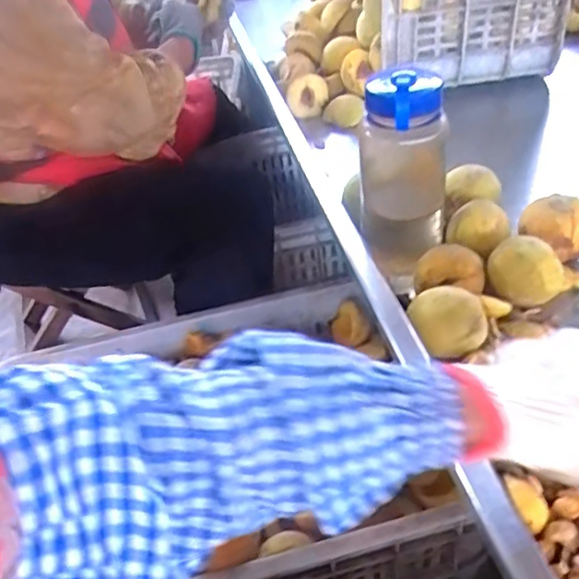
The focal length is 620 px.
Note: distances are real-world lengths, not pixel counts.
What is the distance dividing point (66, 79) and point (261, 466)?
580 millimetres

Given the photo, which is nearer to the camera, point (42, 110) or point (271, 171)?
point (42, 110)

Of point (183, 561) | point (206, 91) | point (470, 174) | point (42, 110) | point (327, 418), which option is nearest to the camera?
point (327, 418)

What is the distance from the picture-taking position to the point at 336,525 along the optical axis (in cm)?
30.6

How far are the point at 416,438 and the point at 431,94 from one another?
1.086 ft

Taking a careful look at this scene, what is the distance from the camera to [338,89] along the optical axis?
931 millimetres

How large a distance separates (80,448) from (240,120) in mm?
1199

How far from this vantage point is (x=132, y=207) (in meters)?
0.892

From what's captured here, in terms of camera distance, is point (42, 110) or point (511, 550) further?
point (42, 110)

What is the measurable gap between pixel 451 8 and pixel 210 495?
0.788 m

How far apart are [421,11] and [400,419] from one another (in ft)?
2.385

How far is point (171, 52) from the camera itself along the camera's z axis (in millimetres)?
848

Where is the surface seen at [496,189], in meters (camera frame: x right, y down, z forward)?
(0.214, -0.103, 0.641)

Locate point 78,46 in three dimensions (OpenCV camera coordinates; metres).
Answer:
(-0.253, -0.292, 0.747)

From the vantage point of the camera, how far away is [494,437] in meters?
0.299

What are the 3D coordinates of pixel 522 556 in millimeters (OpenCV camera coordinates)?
(131, 150, 349)

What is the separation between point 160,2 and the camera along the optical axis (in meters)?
0.940

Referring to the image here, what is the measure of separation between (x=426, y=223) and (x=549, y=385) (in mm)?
297

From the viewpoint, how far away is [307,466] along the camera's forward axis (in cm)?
28.9

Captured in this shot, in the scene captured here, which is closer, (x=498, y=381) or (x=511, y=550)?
(x=498, y=381)

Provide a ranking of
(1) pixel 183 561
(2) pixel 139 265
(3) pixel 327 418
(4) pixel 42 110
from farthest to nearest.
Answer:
(2) pixel 139 265 > (4) pixel 42 110 > (1) pixel 183 561 > (3) pixel 327 418

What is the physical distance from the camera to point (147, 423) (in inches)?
11.00

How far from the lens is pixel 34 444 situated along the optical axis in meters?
0.232
